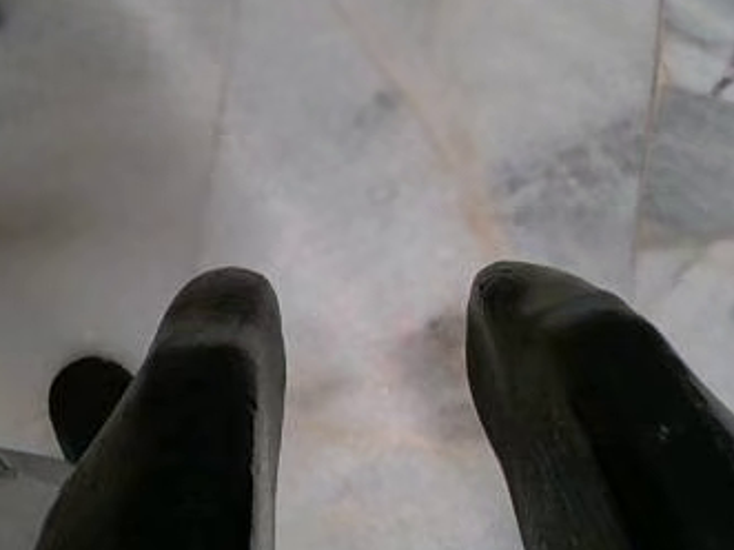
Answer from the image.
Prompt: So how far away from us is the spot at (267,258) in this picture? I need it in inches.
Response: Roughly 26.2 inches.

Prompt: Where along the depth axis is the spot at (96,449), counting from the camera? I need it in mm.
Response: Roughly 67 millimetres.

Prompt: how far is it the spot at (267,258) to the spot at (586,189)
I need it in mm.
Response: Roughly 247 millimetres.

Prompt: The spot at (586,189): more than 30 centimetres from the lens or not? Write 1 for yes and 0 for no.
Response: 1

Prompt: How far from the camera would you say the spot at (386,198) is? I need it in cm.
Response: Roughly 67.6 centimetres.

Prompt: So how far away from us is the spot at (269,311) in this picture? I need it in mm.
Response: Roughly 86 millimetres.

